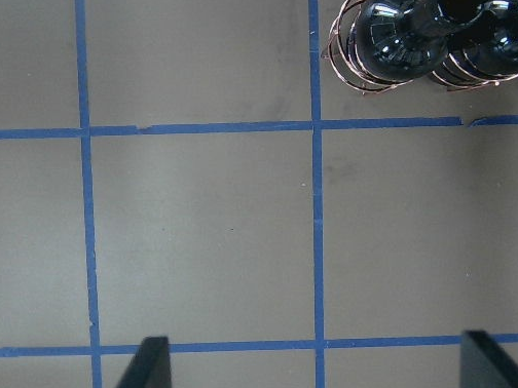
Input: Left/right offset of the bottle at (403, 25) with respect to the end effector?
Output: Should be 7.0 centimeters to the right.
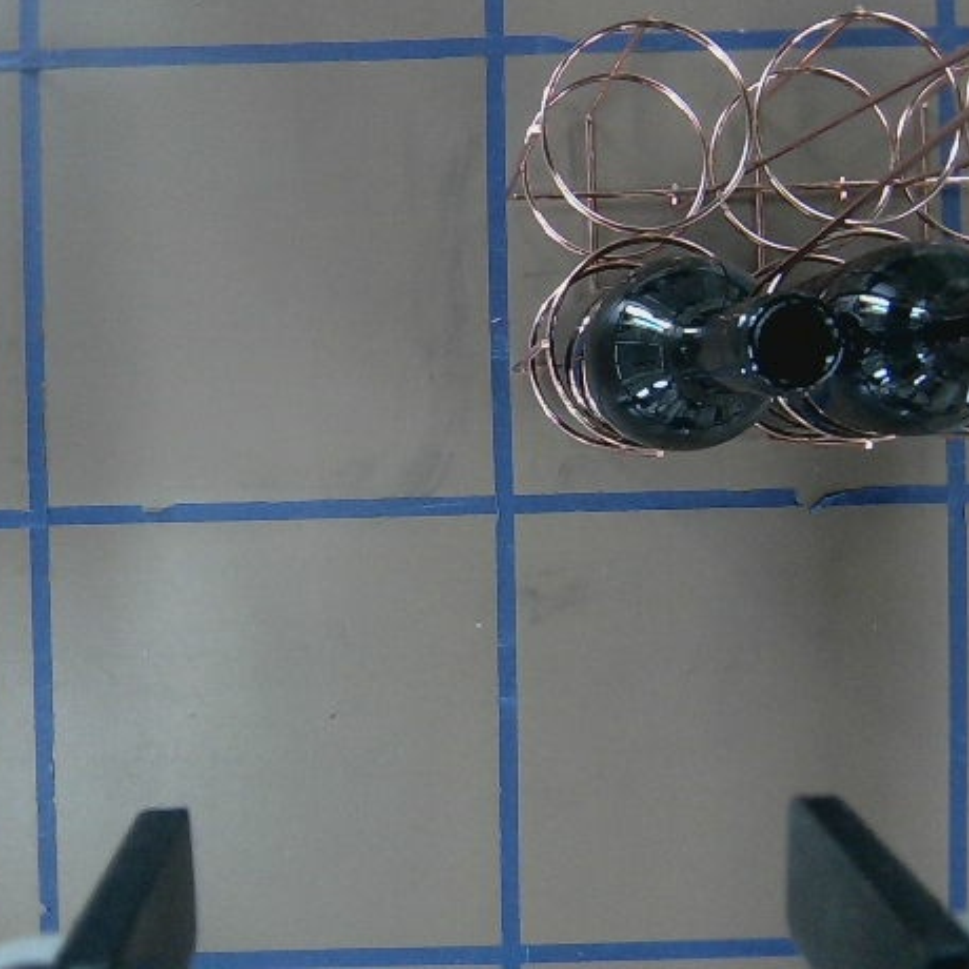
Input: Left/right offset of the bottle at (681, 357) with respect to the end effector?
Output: Should be 7.5 centimeters to the right.
